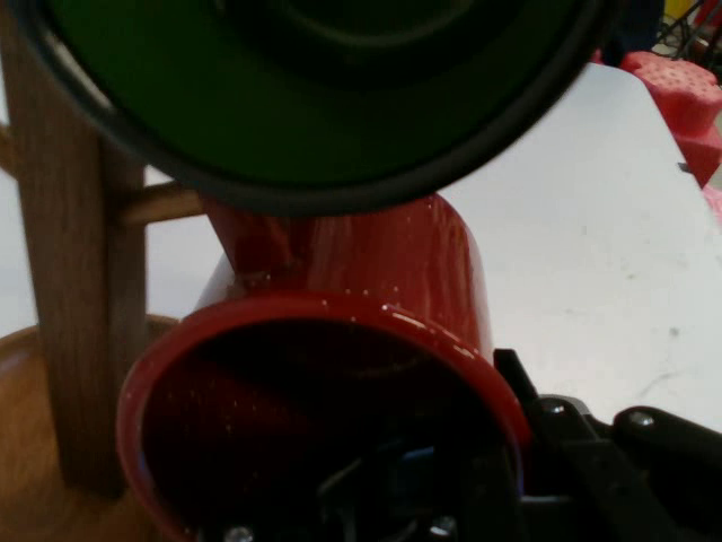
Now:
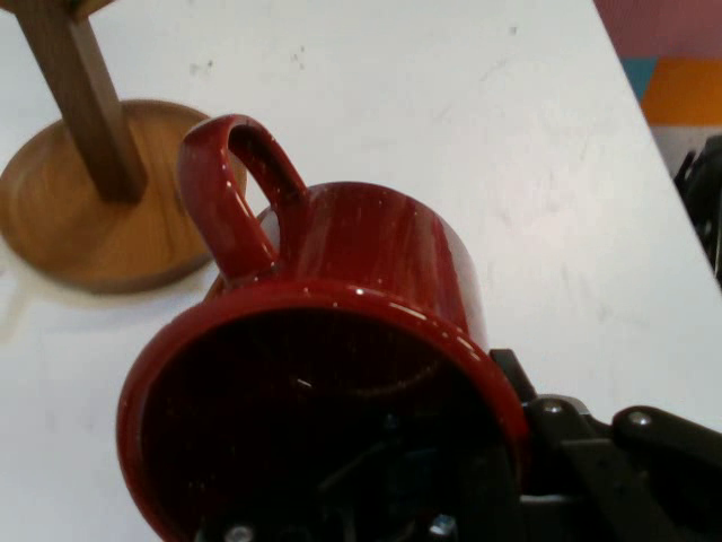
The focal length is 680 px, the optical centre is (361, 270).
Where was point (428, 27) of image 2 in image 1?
[563, 305]
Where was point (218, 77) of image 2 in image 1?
hidden
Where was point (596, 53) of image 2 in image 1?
out of view
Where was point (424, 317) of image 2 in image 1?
moved
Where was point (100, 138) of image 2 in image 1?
[102, 415]
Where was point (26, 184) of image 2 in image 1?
out of view
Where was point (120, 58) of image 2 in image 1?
[159, 251]
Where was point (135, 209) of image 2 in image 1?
[117, 519]
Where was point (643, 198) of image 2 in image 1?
out of view
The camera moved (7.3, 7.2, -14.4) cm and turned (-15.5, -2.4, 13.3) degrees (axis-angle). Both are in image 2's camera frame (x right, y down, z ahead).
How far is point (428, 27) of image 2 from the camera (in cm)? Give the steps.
Same point in image 1: (563, 305)
Lens distortion: small
Corrected for the turn = (563, 305) rotated by (15.5, 2.4, -13.3) degrees = (582, 66)
Shift in x = 582 - 428 = 154 px
Pixels from centre = 582 - 361 = 221 px
Depth = (focal length * move right - pixels from centre * move ahead) / shift = (680 * 7.3 - 221 * (-14.4)) / 154 = (4964 - (-3182.4)) / 154 = 8146.4 / 154 = 52.9 cm
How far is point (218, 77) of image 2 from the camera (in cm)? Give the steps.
Same point in image 1: hidden, so can't triangulate
Depth by eye ~ 49.8 cm
